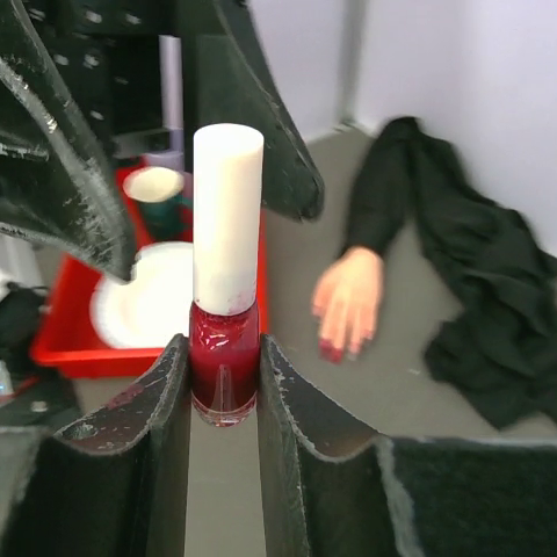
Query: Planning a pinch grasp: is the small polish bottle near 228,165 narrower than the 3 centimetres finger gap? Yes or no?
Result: Yes.
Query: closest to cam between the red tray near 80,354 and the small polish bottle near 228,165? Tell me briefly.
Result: Looks like the small polish bottle.
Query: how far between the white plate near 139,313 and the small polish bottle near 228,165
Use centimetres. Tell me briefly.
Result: It comes to 58.0 centimetres.
